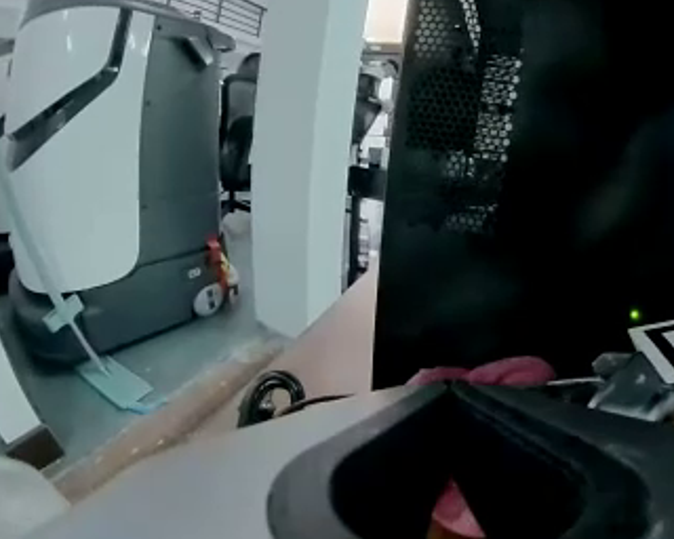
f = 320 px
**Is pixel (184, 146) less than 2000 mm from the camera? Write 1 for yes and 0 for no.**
1

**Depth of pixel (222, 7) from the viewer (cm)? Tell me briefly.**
From the lens, pixel (222, 7) is about 543.9 cm away.

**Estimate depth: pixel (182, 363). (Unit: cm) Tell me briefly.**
The camera is separated from pixel (182, 363) by 107.2 cm.

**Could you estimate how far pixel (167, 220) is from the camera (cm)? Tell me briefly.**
Measured from the camera, pixel (167, 220) is 106.9 cm away.

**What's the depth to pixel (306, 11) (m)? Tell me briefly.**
The estimated depth of pixel (306, 11) from the camera is 0.784 m.

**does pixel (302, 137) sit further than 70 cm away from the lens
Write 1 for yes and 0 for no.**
1

